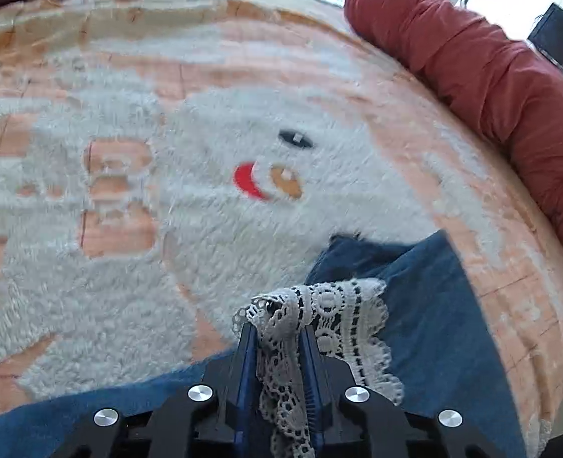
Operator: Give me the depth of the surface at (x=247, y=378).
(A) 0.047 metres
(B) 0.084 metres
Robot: B
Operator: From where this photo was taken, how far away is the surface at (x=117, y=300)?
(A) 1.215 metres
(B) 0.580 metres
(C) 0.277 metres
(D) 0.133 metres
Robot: D
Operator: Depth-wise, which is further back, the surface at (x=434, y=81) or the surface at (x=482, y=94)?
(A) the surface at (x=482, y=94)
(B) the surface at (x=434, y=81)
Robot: B
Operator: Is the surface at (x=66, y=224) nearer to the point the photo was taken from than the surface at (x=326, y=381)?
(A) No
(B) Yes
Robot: A
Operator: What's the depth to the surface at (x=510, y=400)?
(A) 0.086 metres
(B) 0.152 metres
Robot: B
